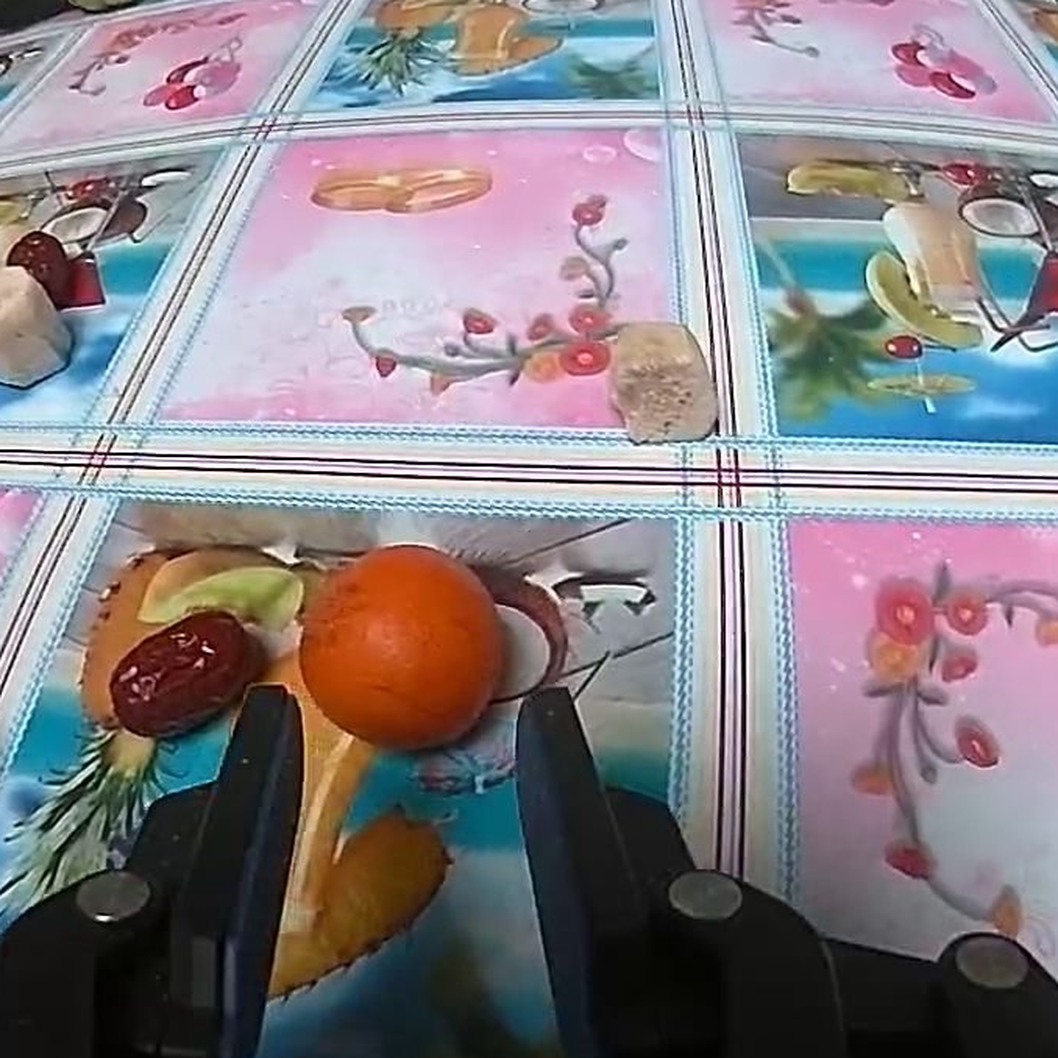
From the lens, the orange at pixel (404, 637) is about 5.7 in away.
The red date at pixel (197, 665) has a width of 0.7 in.
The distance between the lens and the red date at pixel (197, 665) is 6.5 in.
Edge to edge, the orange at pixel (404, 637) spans 1.3 in.
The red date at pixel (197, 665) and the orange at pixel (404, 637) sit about 1.7 in from each other.
